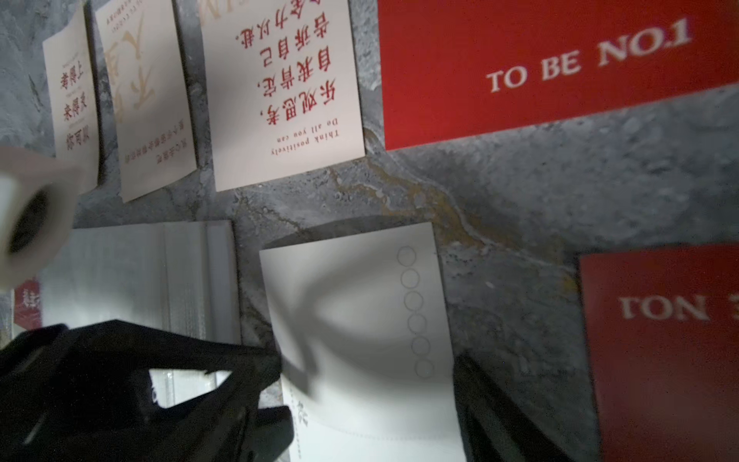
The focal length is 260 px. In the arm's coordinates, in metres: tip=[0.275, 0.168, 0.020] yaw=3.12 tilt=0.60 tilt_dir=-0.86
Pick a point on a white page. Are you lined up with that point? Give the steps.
White page: at (358, 310)
Where the gripper would land, going straight down: (375, 353)
Offset right in the image ≈ -0.007 m
Offset up in the image ≈ 0.017 m
Image right, in the arm's axes = (cos(yaw), sin(yaw)) = (cos(3.12), sin(3.12)) = (-1.000, 0.022)
Image up, in the arm's axes = (-sin(yaw), cos(yaw)) = (-0.022, -1.000)
Move = offset right × image right + offset up × image up = -0.007 × (-1.000, 0.022) + 0.017 × (-0.022, -1.000) = (0.007, -0.017) m
New position = tip + move = (0.275, 0.168) + (0.007, -0.017) = (0.282, 0.151) m
Length of the move = √(0.007² + (-0.017)²) = 0.018 m
Lined up (within 0.02 m)? 0.018 < 0.02, so yes
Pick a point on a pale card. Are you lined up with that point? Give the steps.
Pale card: at (65, 47)
Where the gripper would land, going straight down: (375, 353)
Offset right in the image ≈ -0.279 m
Offset up in the image ≈ 0.187 m
Image right, in the arm's axes = (cos(yaw), sin(yaw)) = (cos(3.12), sin(3.12)) = (-1.000, 0.022)
Image up, in the arm's axes = (-sin(yaw), cos(yaw)) = (-0.022, -1.000)
Move = offset right × image right + offset up × image up = -0.279 × (-1.000, 0.022) + 0.187 × (-0.022, -1.000) = (0.275, -0.193) m
New position = tip + move = (0.275, 0.168) + (0.275, -0.193) = (0.550, -0.025) m
Length of the move = √(0.275² + (-0.193)²) = 0.336 m
Lined up (within 0.02 m)? 0.336 ≥ 0.02, so no
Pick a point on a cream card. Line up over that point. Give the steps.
Cream card: at (281, 72)
Where the gripper would land, going straight down: (375, 353)
Offset right in the image ≈ -0.047 m
Offset up in the image ≈ 0.117 m
Image right, in the arm's axes = (cos(yaw), sin(yaw)) = (cos(3.12), sin(3.12)) = (-1.000, 0.022)
Image up, in the arm's axes = (-sin(yaw), cos(yaw)) = (-0.022, -1.000)
Move = offset right × image right + offset up × image up = -0.047 × (-1.000, 0.022) + 0.117 × (-0.022, -1.000) = (0.044, -0.118) m
New position = tip + move = (0.275, 0.168) + (0.044, -0.118) = (0.319, 0.050) m
Length of the move = √(0.044² + (-0.118)²) = 0.126 m
Lined up before moving (within 0.02 m)? 0.126 ≥ 0.02, so no
